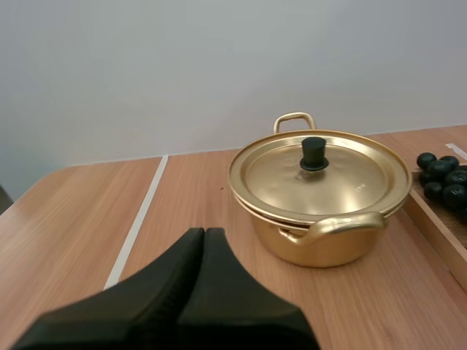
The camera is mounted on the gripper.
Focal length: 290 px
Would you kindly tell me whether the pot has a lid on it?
Yes, it does.
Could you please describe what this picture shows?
A lidded, gold-coloured pot stands on a wooden surface marked with white lines, with some dark, rounded objects in a wooden tray at the right and a dark gripper in the foreground.
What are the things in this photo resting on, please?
A wooden tabletop
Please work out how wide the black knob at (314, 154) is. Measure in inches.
I'd put it at 0.8 inches.
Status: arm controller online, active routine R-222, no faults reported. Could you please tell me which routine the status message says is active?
R-222
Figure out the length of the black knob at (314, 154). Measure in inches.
1.3 inches end to end.
